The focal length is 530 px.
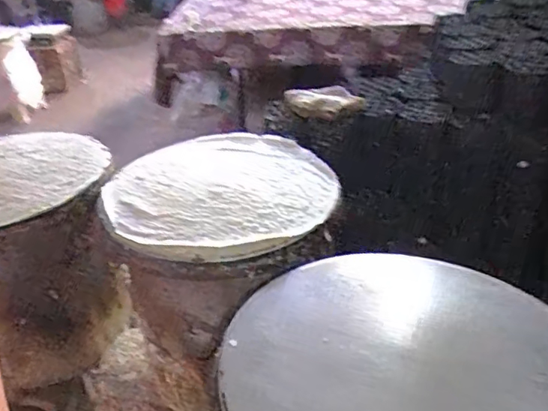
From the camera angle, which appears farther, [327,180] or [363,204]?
[363,204]

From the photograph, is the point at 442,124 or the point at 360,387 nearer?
the point at 360,387

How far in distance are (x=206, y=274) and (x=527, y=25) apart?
964mm

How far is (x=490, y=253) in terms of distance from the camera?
113.2 centimetres

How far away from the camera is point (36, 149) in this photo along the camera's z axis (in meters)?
1.075

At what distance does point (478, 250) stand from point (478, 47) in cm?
42.8

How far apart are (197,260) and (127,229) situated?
0.141m

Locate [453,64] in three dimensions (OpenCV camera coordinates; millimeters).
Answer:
(390, -308, 1204)

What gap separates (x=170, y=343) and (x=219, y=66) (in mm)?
1622

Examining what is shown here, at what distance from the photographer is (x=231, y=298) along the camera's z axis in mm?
772

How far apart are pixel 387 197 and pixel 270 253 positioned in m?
0.497

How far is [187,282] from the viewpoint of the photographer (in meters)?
0.767

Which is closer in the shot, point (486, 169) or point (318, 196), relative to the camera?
point (318, 196)

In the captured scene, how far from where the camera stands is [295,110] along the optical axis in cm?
115.7

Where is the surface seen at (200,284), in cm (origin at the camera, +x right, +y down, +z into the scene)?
(-10.7, 11.5, 76.2)

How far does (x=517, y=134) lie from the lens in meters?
1.050

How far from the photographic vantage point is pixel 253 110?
256.9cm

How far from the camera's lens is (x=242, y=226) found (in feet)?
2.629

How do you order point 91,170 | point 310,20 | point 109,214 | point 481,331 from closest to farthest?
point 481,331 → point 109,214 → point 91,170 → point 310,20

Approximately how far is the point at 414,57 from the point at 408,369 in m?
1.616

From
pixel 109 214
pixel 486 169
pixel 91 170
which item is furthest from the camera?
pixel 486 169

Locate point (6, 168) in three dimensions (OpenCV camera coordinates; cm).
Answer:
(-53.8, -7.4, 101.1)

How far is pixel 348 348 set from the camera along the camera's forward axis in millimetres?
587
